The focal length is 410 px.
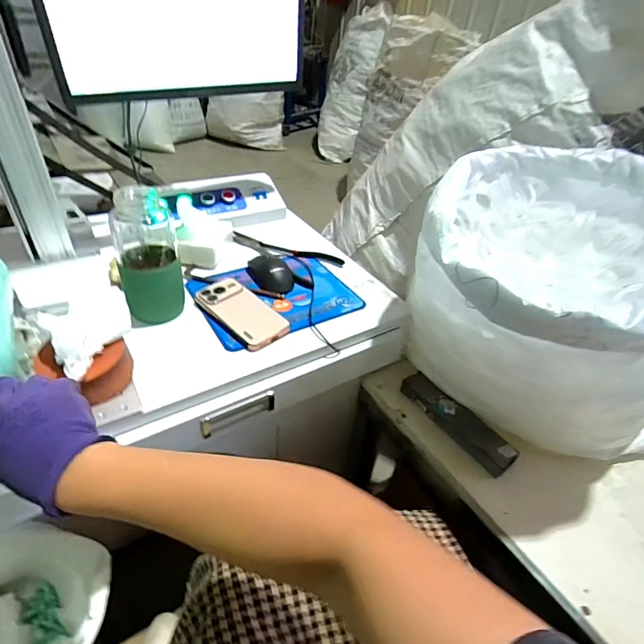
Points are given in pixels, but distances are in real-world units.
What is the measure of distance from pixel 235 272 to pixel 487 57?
2.273 ft

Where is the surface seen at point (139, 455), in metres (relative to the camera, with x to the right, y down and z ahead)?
(-0.145, 0.106, 0.324)

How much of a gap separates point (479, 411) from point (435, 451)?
0.300 feet

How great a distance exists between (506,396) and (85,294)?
664 mm

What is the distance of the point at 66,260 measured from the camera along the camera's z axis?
0.72 metres

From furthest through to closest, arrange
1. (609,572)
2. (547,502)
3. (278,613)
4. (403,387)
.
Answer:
(403,387), (547,502), (609,572), (278,613)

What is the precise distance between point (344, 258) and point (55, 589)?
832 mm

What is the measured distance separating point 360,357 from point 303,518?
1.272 feet

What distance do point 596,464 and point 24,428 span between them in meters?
0.72

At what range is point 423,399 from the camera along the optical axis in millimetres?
659

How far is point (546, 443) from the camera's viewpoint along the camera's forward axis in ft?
2.00

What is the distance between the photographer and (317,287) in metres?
0.72

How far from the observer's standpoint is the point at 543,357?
17.94 inches

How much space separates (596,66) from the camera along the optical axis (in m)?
0.73

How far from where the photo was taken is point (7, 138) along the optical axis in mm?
598

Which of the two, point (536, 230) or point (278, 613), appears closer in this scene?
point (278, 613)

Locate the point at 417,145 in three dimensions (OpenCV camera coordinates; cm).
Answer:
(22.2, -41.2, 95.2)

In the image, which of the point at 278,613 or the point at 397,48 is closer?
the point at 278,613

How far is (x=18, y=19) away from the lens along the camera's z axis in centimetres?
58.9

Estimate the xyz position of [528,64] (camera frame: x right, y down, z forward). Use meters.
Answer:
(0.398, -0.497, 0.791)

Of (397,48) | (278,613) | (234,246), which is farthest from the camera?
(397,48)

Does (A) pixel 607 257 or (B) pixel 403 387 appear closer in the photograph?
(A) pixel 607 257

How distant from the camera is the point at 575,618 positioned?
1.536ft
